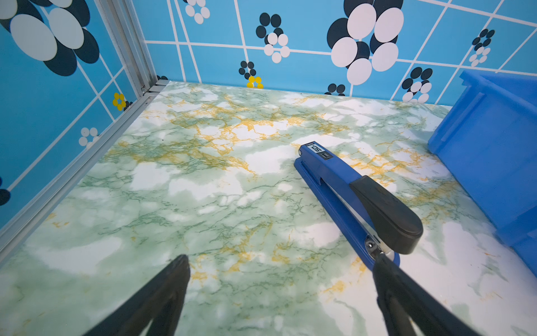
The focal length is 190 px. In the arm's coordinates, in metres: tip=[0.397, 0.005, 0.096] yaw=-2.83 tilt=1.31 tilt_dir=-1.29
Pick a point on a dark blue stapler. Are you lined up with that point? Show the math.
Dark blue stapler: pixel (381, 226)
Going straight down, the gripper lands at: (267, 309)
Gap right in the image ~ 0.093 m
Gap up in the image ~ 0.045 m
Image right, in the arm's axes = (cos(yaw), sin(yaw)) = (cos(-2.83), sin(-2.83)) = (-0.952, -0.307)
Image up, in the arm's axes = (-sin(yaw), cos(yaw)) = (0.307, -0.952)
Move = gap right * image right + gap up * image up = 0.093 * (-0.952, -0.307) + 0.045 * (0.307, -0.952) = (-0.075, -0.071) m
New position = tip + move = (0.397, 0.005) + (-0.075, -0.071) = (0.322, -0.066) m
Distance to move = sqrt((-0.075)**2 + (-0.071)**2) = 0.103 m
Lined up (within 0.02 m)? 0.103 >= 0.02, so no
